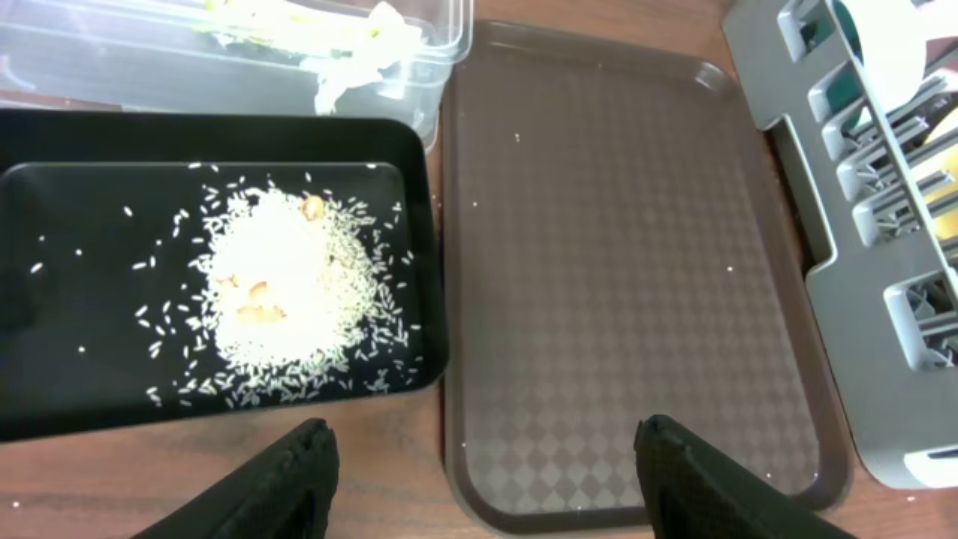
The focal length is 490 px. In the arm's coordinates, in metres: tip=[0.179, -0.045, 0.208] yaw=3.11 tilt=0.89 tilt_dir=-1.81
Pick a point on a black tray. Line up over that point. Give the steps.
Black tray: at (87, 163)
Going straight down, the gripper lands at: (387, 468)
Offset right in the picture ≈ -0.209 m
Offset up in the picture ≈ 0.177 m
Picture right, in the arm's axes = (cos(yaw), sin(yaw)) = (cos(3.11), sin(3.11)) = (-1.000, 0.032)
Picture up, in the arm's axes = (-sin(yaw), cos(yaw)) = (-0.032, -1.000)
Move = offset right · picture right + offset up · picture up = -0.209 · (-1.000, 0.032) + 0.177 · (-0.032, -1.000) = (0.203, -0.184) m
Goal = tip + move = (0.179, -0.045) + (0.203, -0.184) = (0.382, -0.229) m
Distance to move = √(0.203² + (-0.184)²) = 0.274 m
Lined up already (within 0.02 m)? 0.274 ≥ 0.02, so no
